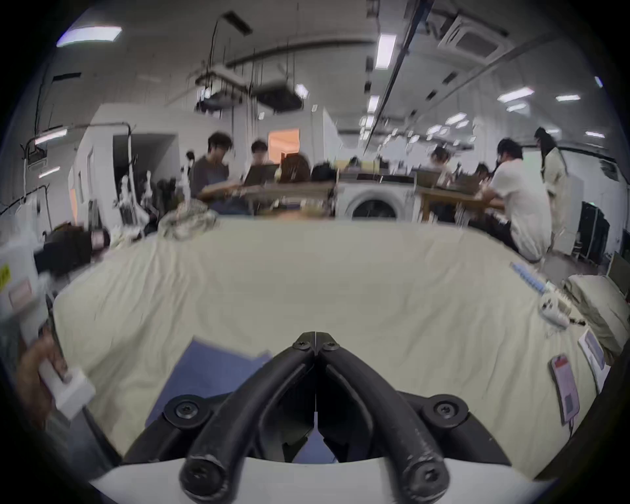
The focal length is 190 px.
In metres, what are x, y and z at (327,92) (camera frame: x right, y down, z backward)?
(0.472, -5.909, -5.261)

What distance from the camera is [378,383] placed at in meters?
0.056

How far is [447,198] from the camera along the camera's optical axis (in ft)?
3.686

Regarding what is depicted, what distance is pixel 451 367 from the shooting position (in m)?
0.196

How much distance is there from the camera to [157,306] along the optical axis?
0.320 metres

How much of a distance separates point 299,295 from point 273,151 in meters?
6.502

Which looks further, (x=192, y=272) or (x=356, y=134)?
(x=356, y=134)

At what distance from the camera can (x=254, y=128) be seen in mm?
5167

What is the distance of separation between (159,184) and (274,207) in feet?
12.644

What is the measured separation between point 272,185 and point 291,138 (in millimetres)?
5163

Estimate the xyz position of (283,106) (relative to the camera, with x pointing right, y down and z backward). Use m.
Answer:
(-0.969, -4.530, -4.595)

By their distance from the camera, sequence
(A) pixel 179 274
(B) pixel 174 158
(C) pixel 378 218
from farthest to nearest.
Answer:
(B) pixel 174 158, (C) pixel 378 218, (A) pixel 179 274

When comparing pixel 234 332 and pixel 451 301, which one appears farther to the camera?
pixel 451 301

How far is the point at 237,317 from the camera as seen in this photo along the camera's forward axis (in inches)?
12.53

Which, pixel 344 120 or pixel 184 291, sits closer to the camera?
pixel 184 291

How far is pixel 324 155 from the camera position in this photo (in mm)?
5589

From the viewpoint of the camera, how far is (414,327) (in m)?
0.283

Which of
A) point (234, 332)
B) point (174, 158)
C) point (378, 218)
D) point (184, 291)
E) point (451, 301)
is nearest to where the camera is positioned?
point (234, 332)

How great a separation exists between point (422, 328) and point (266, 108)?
7116 millimetres

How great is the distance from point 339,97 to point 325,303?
25.504ft

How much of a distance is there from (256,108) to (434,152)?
5.966 m

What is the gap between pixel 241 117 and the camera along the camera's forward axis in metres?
4.732

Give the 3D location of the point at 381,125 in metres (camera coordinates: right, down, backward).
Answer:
(2.679, -5.059, -6.067)
